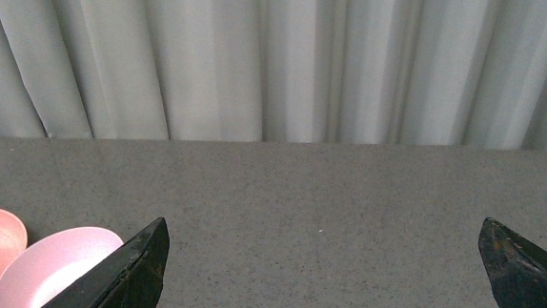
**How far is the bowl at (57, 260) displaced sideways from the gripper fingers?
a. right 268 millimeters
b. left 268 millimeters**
b

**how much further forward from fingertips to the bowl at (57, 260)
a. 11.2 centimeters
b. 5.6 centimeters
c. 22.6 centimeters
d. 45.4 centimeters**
c

